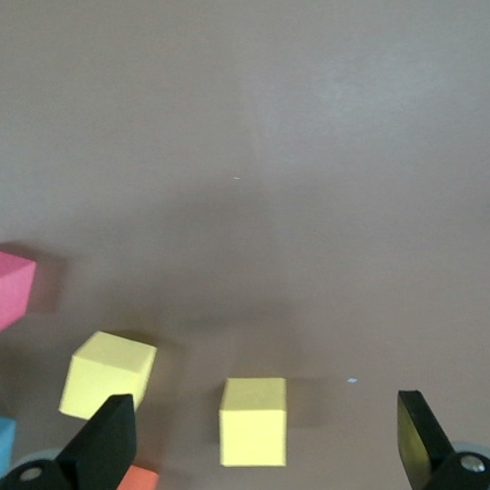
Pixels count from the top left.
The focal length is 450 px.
Prompt: Ignore everything else; how wide is the yellow block near (253, 422)? I need it in m.
Response: 0.064

Prompt: How far does the camera sit from the yellow block near (253, 422)? I need it in m.
Response: 0.429

